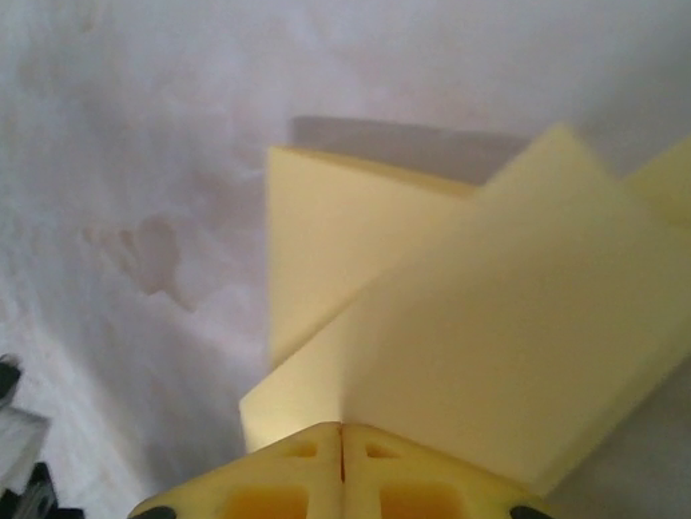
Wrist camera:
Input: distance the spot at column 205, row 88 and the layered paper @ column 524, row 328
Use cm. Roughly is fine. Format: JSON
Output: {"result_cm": 9}
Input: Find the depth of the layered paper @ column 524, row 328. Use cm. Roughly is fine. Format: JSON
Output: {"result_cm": 7}
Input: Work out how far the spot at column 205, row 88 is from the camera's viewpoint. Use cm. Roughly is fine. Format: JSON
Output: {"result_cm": 13}
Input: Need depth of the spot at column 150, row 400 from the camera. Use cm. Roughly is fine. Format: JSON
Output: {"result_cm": 19}
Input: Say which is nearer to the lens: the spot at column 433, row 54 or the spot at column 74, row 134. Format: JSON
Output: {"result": "spot at column 433, row 54"}
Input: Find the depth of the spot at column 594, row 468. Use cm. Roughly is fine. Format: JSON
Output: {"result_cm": 8}
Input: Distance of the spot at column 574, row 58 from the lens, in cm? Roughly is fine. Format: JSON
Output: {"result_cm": 7}
